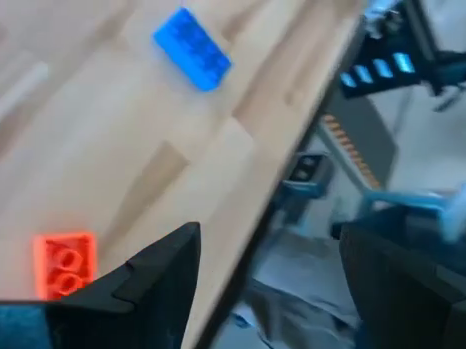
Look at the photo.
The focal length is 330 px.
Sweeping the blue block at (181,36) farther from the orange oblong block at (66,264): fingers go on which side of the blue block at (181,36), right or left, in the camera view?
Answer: left
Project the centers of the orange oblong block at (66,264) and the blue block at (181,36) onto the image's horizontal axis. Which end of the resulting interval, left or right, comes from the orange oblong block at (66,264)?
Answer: left
